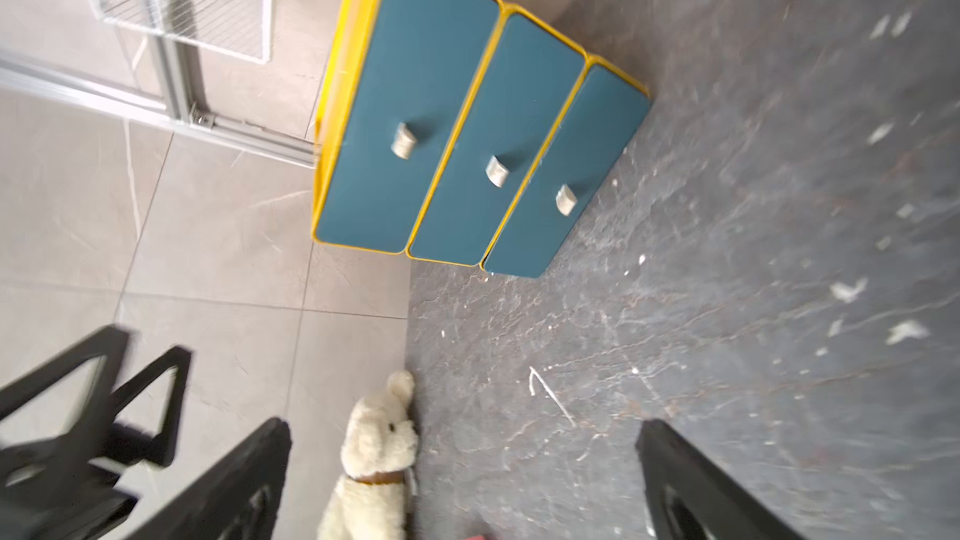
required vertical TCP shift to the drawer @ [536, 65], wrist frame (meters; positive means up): 0.074
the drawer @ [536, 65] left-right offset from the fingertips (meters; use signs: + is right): 0.042
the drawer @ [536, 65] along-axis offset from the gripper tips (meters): 0.195
